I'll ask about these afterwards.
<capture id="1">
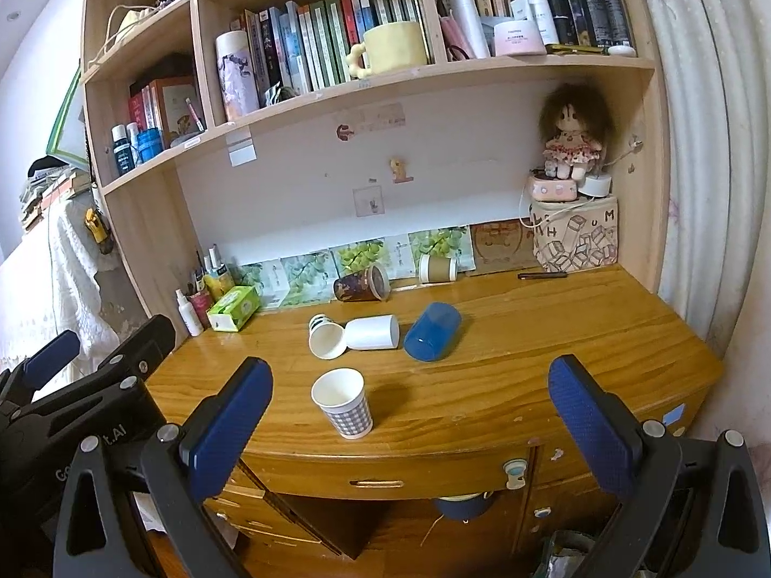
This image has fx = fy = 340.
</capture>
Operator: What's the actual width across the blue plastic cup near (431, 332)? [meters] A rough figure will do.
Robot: 0.06
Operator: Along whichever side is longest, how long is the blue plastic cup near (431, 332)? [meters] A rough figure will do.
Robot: 0.11
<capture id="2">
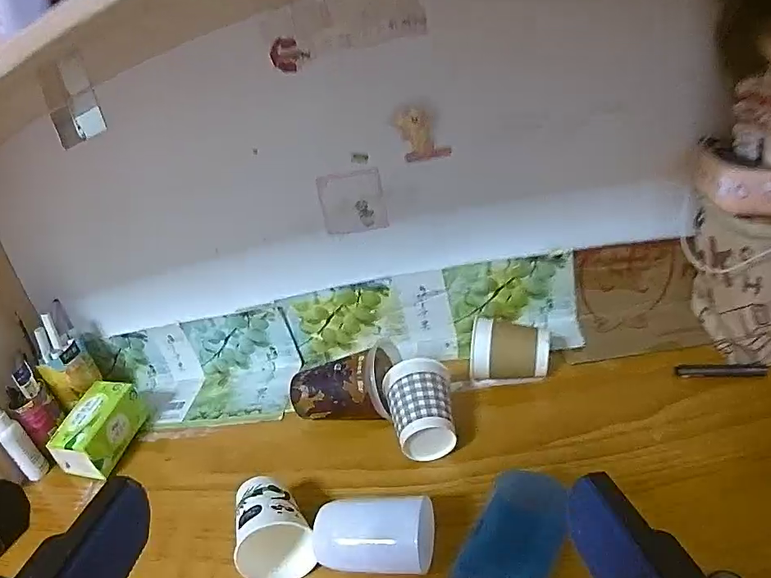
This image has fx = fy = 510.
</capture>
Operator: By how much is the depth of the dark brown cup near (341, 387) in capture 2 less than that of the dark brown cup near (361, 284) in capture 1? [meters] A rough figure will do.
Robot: 0.21
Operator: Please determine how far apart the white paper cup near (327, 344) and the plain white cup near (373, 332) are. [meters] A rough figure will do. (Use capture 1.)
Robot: 0.10
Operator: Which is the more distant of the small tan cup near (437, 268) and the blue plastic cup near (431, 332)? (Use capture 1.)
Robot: small tan cup
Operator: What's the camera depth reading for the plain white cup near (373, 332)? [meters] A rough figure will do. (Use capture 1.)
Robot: 0.56
